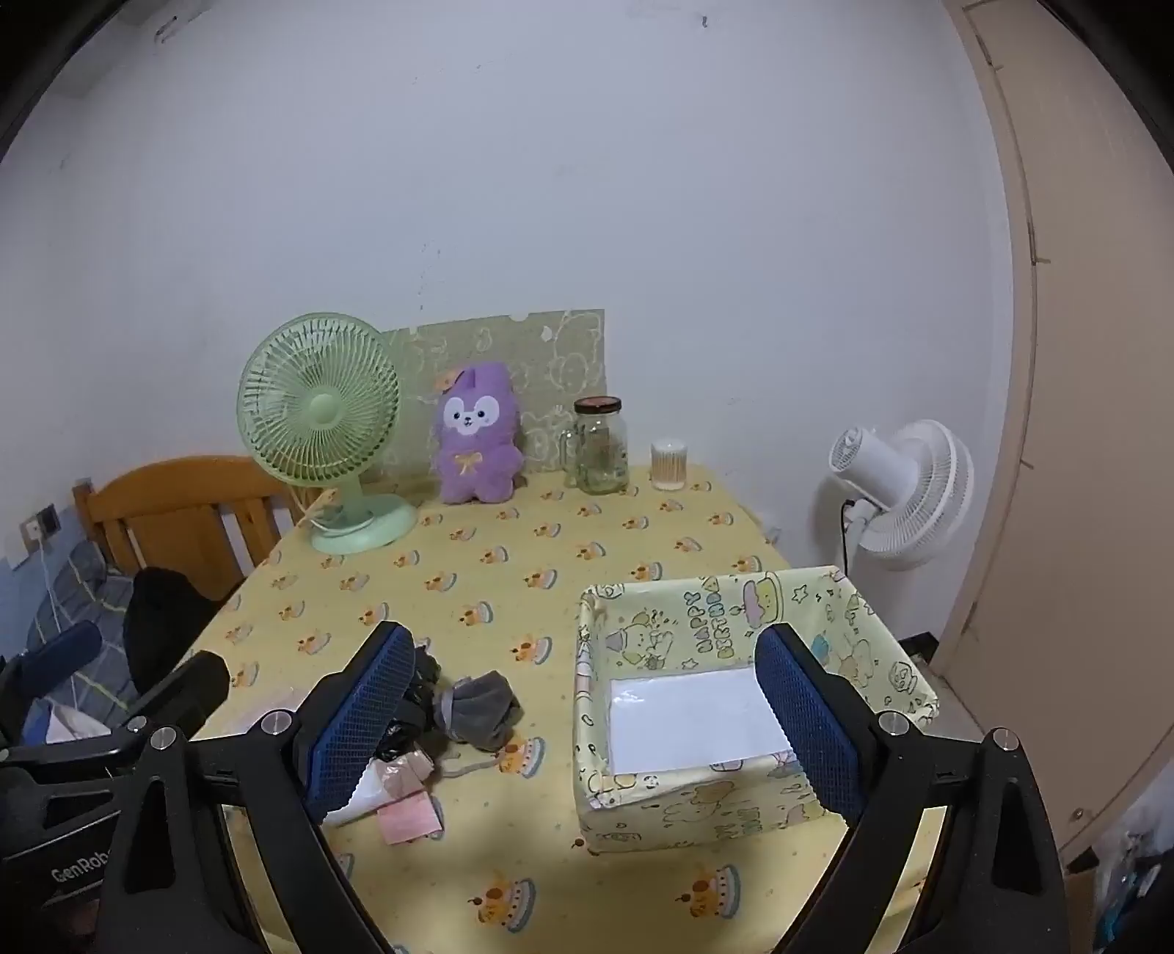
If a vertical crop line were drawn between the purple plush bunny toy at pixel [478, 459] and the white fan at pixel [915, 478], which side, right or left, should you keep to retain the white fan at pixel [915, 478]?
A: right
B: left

A

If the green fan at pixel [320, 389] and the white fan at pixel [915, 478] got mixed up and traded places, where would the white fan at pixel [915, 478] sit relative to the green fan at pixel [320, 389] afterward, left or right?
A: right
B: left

B

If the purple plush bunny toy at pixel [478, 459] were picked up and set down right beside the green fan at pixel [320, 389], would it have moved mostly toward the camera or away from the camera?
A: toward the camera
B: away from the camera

A

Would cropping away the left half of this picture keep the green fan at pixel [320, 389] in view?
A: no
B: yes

A

